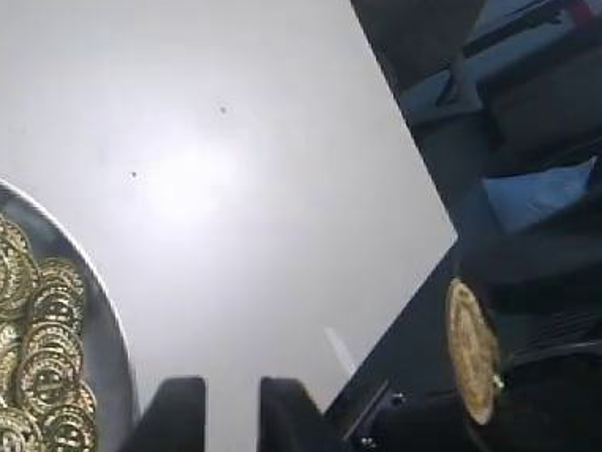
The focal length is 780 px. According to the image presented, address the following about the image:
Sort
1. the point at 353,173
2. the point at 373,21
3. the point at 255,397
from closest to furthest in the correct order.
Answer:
the point at 255,397 → the point at 353,173 → the point at 373,21

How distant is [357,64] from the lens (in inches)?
33.77

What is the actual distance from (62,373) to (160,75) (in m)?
0.24

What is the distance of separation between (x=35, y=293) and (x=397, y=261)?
45.0 cm

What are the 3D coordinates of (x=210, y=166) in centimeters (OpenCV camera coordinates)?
(-6.3, -4.1, 53.6)

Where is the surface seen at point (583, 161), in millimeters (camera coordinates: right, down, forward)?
(1142, -260, 3299)

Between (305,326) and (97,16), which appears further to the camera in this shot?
(305,326)

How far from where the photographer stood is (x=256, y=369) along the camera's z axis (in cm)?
49.8

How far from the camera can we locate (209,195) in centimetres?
52.3

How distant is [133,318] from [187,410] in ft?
1.07

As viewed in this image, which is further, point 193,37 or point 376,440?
point 193,37

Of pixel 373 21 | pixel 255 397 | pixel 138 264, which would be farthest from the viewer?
pixel 373 21

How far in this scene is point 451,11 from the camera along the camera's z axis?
144.2cm

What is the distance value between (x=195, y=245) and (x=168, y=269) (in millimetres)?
36

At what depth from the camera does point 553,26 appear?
6.075 feet

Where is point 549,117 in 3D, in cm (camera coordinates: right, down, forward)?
(102.6, -45.1, 336.5)

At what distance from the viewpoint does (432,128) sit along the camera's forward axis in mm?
1659

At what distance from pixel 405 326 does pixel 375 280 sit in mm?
50

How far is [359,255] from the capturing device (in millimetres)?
685

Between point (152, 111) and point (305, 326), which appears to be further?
point (305, 326)

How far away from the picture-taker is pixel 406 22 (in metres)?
1.44

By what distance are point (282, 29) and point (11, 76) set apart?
1.186 ft

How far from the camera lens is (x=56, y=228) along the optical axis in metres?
0.37
